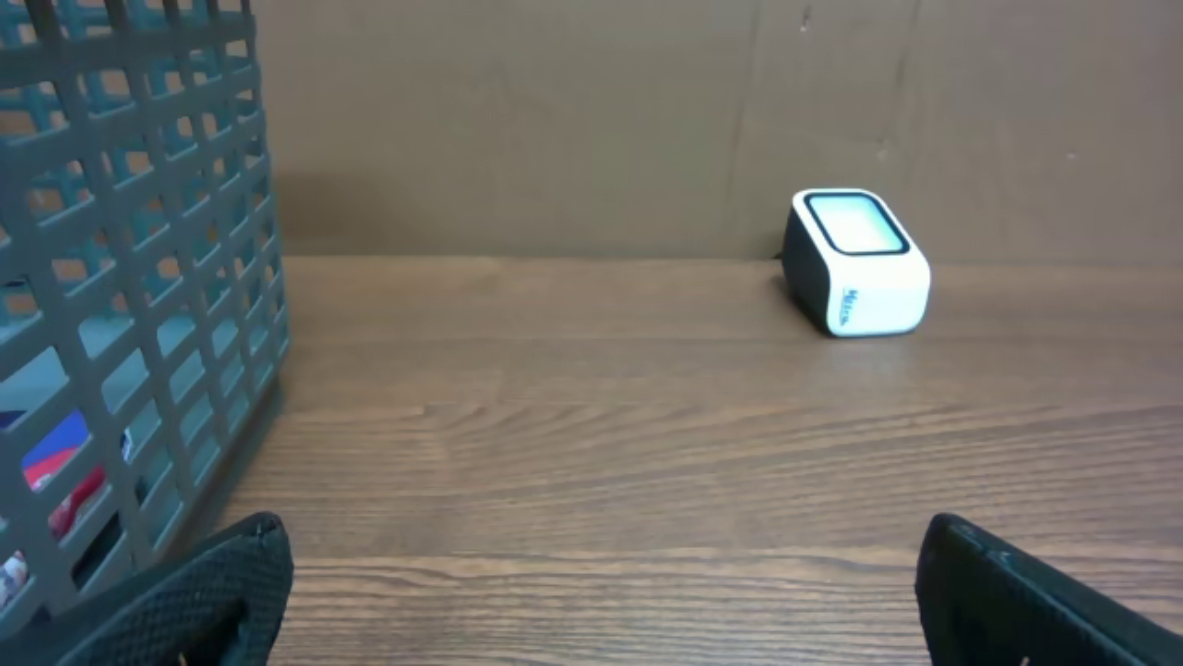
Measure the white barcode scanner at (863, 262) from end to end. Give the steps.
True span ≈ 11.7 cm
Opposite edges: (782, 262), (926, 262)
Apparent span = 926 − 782 = 144 px
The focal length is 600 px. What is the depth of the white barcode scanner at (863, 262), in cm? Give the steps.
Depth = focal length × true span ÷ apparent span = 600 × 11.7 ÷ 144 = 48.8 cm
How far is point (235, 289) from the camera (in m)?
0.30
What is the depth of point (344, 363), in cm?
43.8
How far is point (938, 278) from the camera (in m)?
0.60
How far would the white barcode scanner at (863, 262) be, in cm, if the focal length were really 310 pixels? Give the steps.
Depth = focal length × true span ÷ apparent span = 310 × 11.7 ÷ 144 = 25.2 cm
